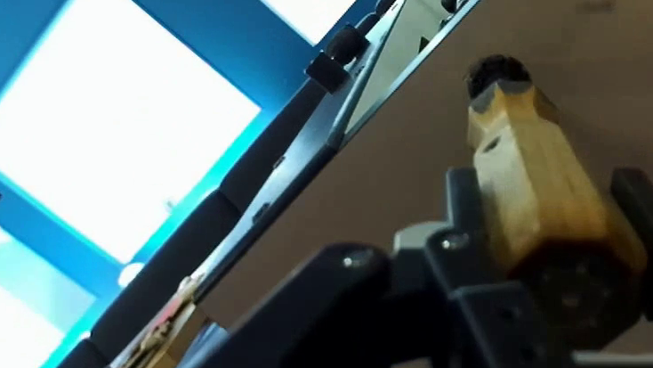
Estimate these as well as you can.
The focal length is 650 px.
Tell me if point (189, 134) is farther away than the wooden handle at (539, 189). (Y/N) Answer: Y
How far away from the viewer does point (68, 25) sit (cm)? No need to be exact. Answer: 405 cm
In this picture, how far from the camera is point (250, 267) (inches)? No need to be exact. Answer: 14 in
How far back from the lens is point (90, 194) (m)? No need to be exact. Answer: 4.48 m
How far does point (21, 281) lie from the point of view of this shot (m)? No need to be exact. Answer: 4.76 m
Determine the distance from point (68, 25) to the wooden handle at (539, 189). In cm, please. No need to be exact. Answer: 431 cm
